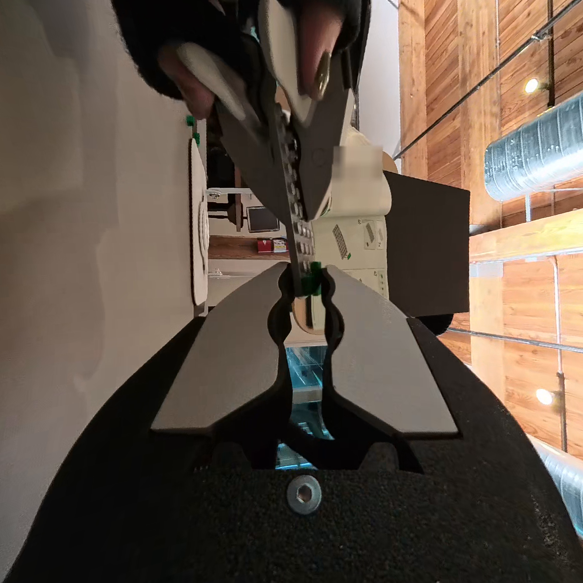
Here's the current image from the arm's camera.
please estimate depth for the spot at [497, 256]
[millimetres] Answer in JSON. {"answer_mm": 2446}
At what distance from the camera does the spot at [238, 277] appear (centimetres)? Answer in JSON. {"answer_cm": 388.2}
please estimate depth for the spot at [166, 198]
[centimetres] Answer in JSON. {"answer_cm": 26.7}
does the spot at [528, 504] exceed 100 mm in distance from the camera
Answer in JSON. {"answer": false}
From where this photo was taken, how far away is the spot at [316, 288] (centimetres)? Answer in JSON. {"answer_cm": 12.5}
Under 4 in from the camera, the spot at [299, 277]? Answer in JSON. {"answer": false}
